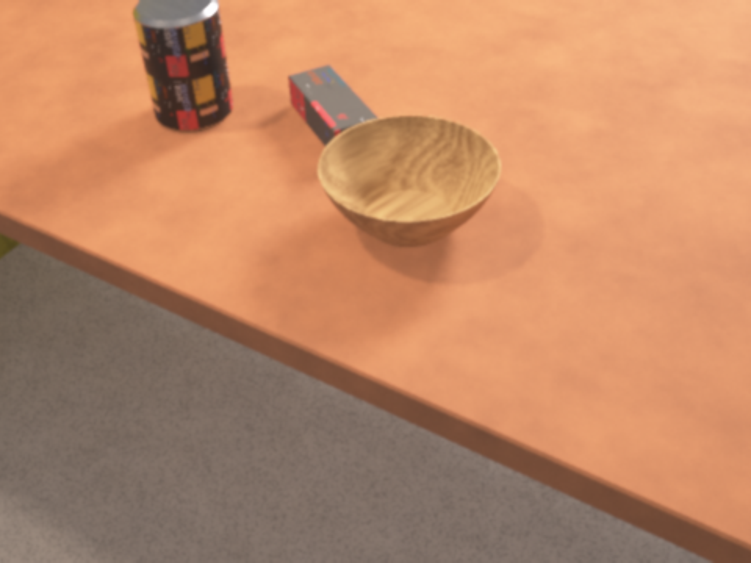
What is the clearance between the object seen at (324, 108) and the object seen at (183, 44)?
5.3 cm
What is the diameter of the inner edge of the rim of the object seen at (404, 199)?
13.4 cm
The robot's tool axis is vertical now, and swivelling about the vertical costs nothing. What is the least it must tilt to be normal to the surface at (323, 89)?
0 degrees
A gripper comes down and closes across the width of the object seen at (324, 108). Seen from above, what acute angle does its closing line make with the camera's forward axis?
64 degrees
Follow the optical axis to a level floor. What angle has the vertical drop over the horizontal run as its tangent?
43 degrees
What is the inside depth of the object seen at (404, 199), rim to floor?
5.1 cm
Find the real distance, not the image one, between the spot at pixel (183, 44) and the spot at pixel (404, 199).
23.0 cm
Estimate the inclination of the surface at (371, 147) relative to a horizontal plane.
60 degrees
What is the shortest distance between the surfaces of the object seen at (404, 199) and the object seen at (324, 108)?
3.6 cm
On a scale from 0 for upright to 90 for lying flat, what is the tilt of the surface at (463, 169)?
35 degrees
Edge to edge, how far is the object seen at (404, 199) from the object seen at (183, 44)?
15.2 cm
